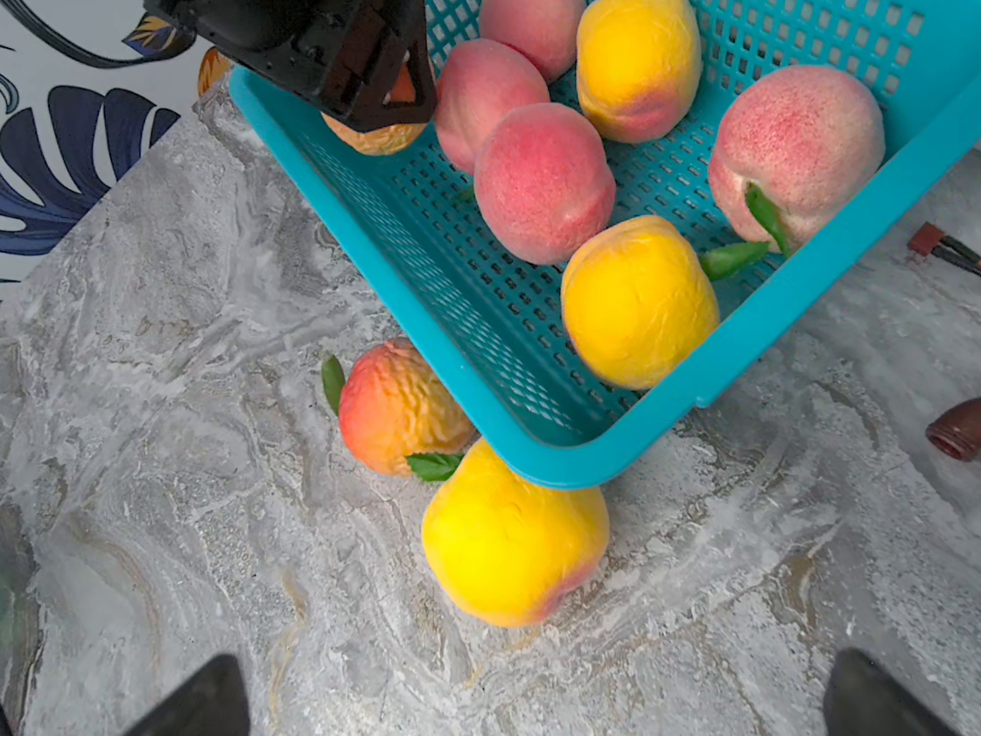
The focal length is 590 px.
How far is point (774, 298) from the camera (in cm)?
20.4
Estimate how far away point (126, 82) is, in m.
0.567
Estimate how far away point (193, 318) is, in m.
0.441
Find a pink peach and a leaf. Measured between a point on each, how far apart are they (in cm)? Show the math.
Pink peach: pixel (542, 169), depth ~ 29.4 cm
Leaf: pixel (430, 467), depth ~ 27.3 cm
Offset across the image ~ 14.5 cm
Depth offset = 29.4 - 27.3 = 2.1 cm
Distance = sqrt(offset across the image**2 + depth offset**2) = sqrt(14.5**2 + 2.1**2) = 14.7 cm
